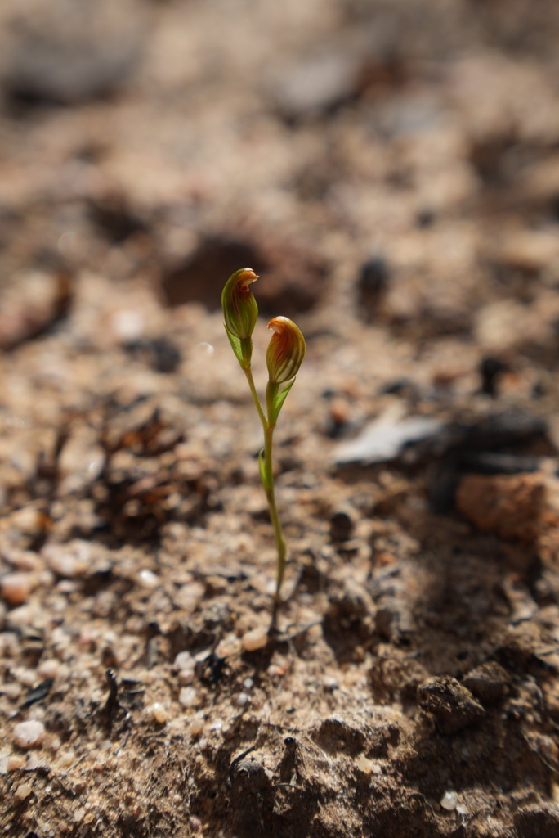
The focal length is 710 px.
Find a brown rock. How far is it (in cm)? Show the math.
Position in the image: (503, 503)
Endpoints: (456, 494), (543, 511)
Span in the image = sqrt((543 - 456)^2 + (511 - 494)^2) = 89 px
True span: about 1.4 cm
Distance = focal length * true span / span in the image = 710 * 1.4 / 89 = 11.2 cm
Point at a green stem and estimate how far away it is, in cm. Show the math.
Position in the image: (270, 475)
Endpoints: (249, 363), (278, 601)
Span in the image = sqrt((278 - 249)^2 + (601 - 363)^2) = 240 px
True span: about 3.3 cm
Distance = focal length * true span / span in the image = 710 * 3.3 / 240 = 9.8 cm
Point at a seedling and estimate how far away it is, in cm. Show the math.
Position in the image: (276, 385)
Endpoints: (248, 268), (279, 601)
Span in the image = sqrt((279 - 248)^2 + (601 - 268)^2) = 334 px
True span: about 4.1 cm
Distance = focal length * true span / span in the image = 710 * 4.1 / 334 = 8.7 cm
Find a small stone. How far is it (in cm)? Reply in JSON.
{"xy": [449, 703], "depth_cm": 9.2}
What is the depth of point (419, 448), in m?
0.124
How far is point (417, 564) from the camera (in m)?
0.110
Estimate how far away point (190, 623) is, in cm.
10.3
